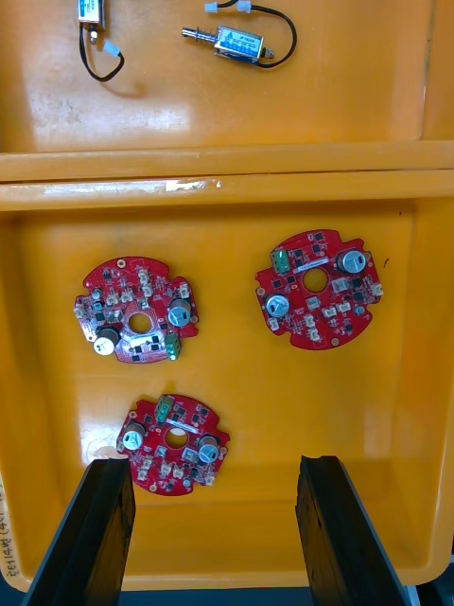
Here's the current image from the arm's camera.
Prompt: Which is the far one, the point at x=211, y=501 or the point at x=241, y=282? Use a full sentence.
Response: Ranking the point at x=211, y=501 and the point at x=241, y=282 by depth, the farther comes out as the point at x=211, y=501.

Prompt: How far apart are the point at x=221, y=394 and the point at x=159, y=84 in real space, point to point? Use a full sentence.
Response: The estimated distance from the point at x=159, y=84 to the point at x=221, y=394 is 9.5 inches.

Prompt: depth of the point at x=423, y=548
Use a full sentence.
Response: From the viewpoint of this photo, the point at x=423, y=548 is 11.2 inches away.

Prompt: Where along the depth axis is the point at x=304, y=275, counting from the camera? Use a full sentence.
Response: From the viewpoint of this photo, the point at x=304, y=275 is 11.1 inches away.

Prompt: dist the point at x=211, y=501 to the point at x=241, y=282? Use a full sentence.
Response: The straight-line distance between the point at x=211, y=501 and the point at x=241, y=282 is 8.2 inches.

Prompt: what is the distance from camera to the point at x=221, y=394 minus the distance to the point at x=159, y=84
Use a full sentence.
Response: The front-to-back separation from the point at x=159, y=84 back to the point at x=221, y=394 is 2.3 inches.

